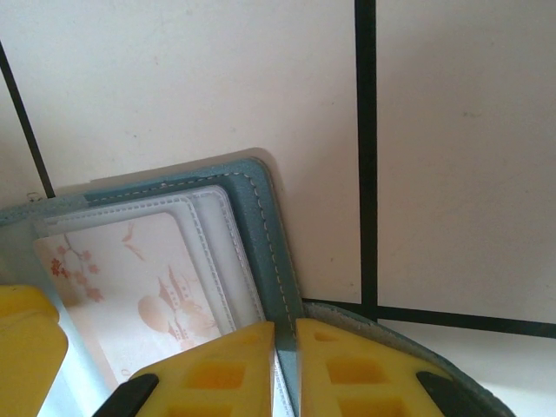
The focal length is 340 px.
Is the card seen at <124, 277> positioned less than 2 centimetres from the arm's fingertips? Write 1 for yes and 0 for no.
0
